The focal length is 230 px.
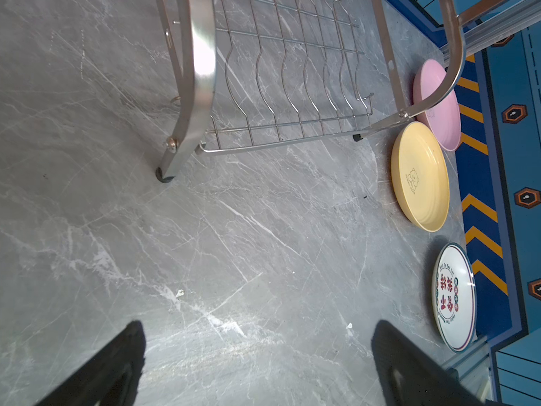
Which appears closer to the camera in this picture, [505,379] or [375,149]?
[375,149]

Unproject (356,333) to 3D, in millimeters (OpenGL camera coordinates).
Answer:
(124, -177, -348)

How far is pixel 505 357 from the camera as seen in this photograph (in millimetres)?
603

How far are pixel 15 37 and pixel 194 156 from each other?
0.15m

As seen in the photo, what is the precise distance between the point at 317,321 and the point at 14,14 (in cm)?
39.8

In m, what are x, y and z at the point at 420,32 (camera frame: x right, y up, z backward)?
(0.374, 0.398, -0.600)

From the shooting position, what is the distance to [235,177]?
25.9 centimetres

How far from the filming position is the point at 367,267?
37.8cm

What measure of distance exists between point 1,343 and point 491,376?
91.5cm

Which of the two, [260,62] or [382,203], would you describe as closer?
[260,62]

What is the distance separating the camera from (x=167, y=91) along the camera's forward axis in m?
0.23

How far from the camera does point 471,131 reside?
671 millimetres

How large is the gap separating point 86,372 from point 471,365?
77.4 cm

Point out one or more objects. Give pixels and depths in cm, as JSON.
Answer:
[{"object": "rack", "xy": [203, 67], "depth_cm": 9.9}]

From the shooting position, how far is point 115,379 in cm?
7.2

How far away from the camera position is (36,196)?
6.48 inches

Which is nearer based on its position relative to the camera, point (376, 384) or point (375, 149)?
point (376, 384)

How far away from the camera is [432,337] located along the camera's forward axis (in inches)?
18.61
